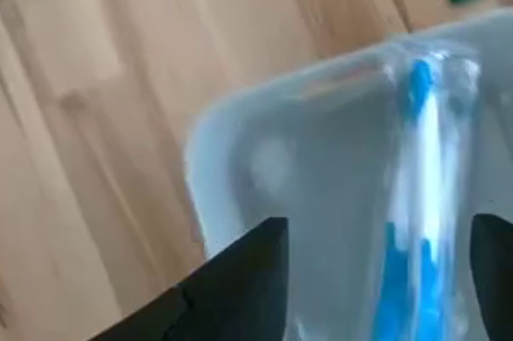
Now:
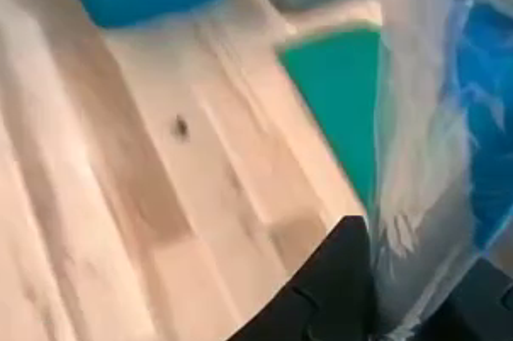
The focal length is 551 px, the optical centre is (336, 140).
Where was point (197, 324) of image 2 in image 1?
[175, 62]
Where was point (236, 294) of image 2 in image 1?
[226, 25]
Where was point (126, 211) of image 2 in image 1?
out of view
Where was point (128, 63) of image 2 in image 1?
out of view
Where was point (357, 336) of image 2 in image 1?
on the gripper
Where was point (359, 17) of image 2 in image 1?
out of view
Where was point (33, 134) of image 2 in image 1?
out of view
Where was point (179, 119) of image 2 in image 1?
out of view
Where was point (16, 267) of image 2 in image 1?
out of view
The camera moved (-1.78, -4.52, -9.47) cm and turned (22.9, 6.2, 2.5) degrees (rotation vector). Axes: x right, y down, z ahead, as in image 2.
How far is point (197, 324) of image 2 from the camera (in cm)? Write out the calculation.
Same point in image 1: (175, 62)
Lens distortion: small
With the camera's turn undone = (175, 62) rotated by (-22.9, -6.2, -2.5) degrees = (103, 297)
Parallax in x = 103 - 197 = -94 px
Pixels from centre = 103 - 336 = -233 px
Depth = (focal length * move right - pixels from centre * move ahead) / parallax = (551 * (-1.78) - (-233) * (-9.47)) / (-94) = (-980.78 - 2206.51) / (-94) = -3187.29 / (-94) = 33.9 cm
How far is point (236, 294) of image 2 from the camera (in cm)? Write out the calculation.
Same point in image 1: (226, 25)
Lens distortion: small
With the camera's turn undone = (226, 25) rotated by (-22.9, -6.2, -2.5) degrees = (162, 255)
Parallax in x = 162 - 236 = -74 px
Pixels from centre = 162 - 336 = -174 px
Depth = (focal length * move right - pixels from centre * move ahead) / parallax = (551 * (-1.78) - (-174) * (-9.47)) / (-74) = (-980.78 - 1647.78) / (-74) = -2628.56 / (-74) = 35.5 cm
